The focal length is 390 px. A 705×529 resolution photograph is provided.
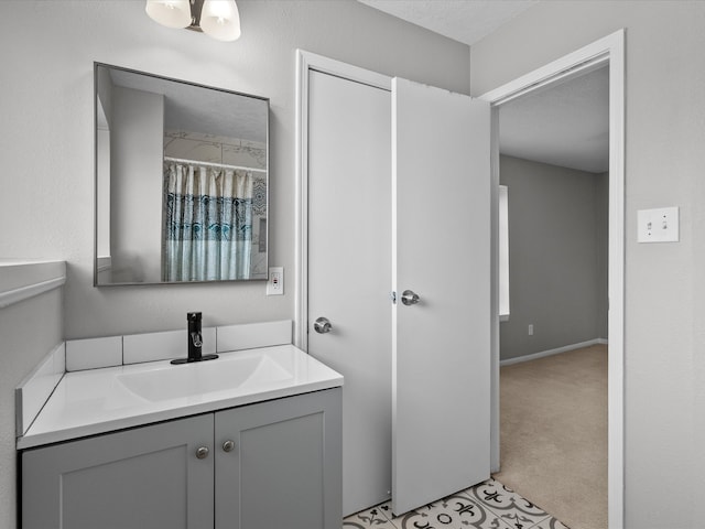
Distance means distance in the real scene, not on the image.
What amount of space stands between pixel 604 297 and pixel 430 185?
15.5 feet

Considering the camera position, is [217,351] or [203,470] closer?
[203,470]

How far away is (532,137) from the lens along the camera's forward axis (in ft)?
12.3

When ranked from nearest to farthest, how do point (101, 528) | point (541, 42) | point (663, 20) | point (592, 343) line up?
point (101, 528), point (663, 20), point (541, 42), point (592, 343)

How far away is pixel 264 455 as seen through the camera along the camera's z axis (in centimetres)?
109

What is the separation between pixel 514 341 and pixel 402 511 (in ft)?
10.2

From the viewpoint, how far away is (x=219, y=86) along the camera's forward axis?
1534 millimetres

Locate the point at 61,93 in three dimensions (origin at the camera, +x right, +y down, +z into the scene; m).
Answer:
(-0.96, -0.56, 1.28)

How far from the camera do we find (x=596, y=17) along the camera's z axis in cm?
160

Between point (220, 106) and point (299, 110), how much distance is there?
0.32m

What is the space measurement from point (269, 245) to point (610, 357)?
145 cm

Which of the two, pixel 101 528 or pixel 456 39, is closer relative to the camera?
pixel 101 528

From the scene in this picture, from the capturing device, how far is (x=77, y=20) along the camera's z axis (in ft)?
4.29

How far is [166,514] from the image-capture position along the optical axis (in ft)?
3.18

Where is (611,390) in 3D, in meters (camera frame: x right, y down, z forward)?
(1.04, 0.51, 1.56)

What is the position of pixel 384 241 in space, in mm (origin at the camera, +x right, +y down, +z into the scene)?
(155, -108, 1860)

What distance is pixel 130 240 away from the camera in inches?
53.9

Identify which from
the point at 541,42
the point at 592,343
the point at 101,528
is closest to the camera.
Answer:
the point at 101,528

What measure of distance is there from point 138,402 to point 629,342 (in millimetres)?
1727

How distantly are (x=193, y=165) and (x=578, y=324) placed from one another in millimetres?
5186

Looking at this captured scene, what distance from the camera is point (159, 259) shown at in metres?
1.42

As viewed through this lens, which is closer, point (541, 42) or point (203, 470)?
point (203, 470)

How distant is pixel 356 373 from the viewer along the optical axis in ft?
5.87
